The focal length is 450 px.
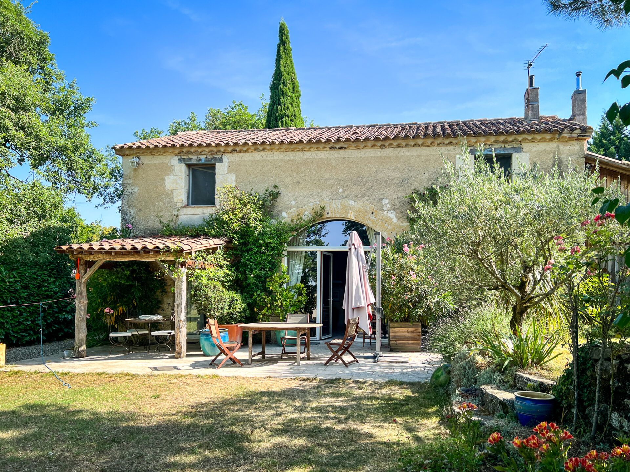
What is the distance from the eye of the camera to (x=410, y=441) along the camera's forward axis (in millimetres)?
4059

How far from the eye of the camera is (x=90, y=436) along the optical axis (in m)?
4.37

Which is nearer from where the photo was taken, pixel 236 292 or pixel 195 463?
pixel 195 463

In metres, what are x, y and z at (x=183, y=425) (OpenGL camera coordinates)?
(-1.38, -1.99, -4.71)

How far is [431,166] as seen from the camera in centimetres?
1113

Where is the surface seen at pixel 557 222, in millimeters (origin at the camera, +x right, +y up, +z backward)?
(2722, 153, -5043)

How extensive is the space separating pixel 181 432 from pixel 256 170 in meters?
8.35

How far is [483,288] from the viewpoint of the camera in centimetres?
586

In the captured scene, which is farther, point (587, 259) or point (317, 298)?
point (317, 298)

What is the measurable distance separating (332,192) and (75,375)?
22.8ft

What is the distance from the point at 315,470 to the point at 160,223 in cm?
984

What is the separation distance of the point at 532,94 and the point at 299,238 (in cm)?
732

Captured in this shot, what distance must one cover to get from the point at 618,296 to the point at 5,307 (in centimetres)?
1086

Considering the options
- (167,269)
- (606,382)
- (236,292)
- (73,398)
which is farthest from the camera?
(236,292)

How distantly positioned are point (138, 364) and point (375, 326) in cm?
546

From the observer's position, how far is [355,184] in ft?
37.5

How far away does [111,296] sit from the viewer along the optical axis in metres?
11.2

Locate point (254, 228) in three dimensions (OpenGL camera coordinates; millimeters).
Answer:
(-1511, 177, -11266)

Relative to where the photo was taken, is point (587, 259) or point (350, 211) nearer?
point (587, 259)

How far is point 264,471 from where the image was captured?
3.52 m

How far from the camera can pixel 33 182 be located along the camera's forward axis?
15.1 metres

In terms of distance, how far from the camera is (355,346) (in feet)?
33.2

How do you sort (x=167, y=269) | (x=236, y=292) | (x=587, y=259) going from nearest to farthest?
1. (x=587, y=259)
2. (x=167, y=269)
3. (x=236, y=292)
